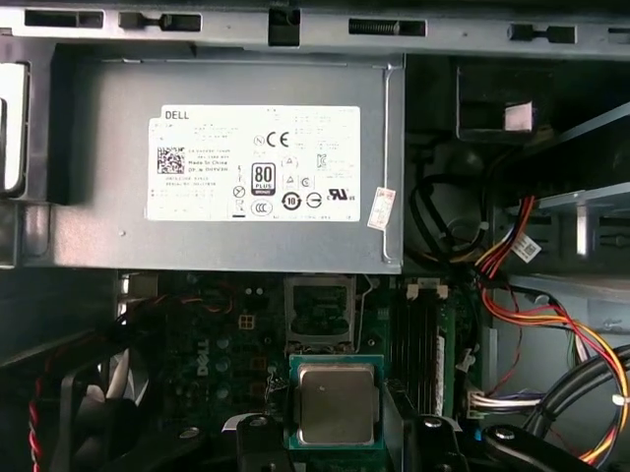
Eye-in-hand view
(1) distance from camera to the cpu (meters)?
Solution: 0.152 m, roughly.
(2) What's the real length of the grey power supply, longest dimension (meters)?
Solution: 0.121 m.
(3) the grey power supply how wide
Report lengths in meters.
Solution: My estimate is 0.079 m.
